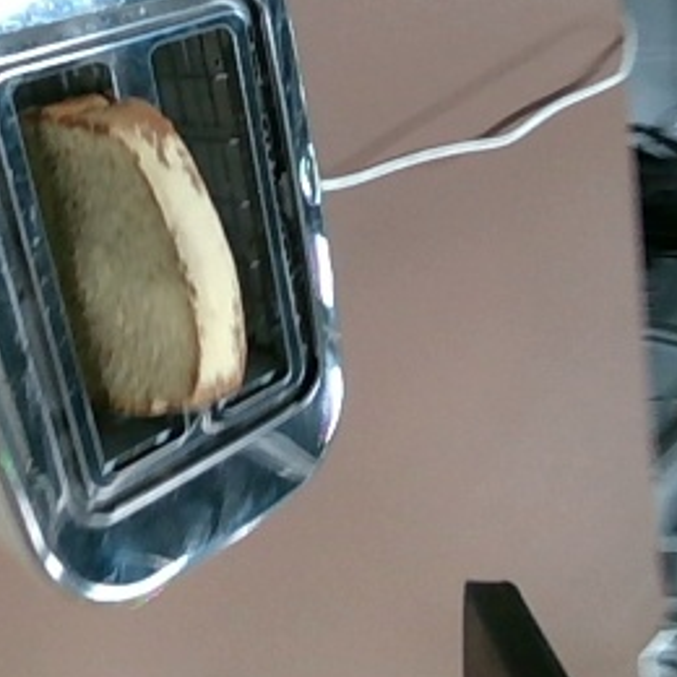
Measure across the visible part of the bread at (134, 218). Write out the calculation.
Actual span ≈ 10.5 cm
Opposite edges: (103, 95), (183, 413)
Apparent span = sqrt((183 - 103)^2 + (413 - 95)^2) = 328 px
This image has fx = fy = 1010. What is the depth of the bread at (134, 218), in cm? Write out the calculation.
Distance from the camera = focal length * actual span / apparent span = 1010 * 10.5 / 328 = 32.3 cm
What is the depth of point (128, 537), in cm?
35.6
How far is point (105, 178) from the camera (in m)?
0.314
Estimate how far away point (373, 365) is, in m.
0.699
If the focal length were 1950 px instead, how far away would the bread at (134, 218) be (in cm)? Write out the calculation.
Distance from the camera = focal length * actual span / apparent span = 1950 * 10.5 / 328 = 62.4 cm
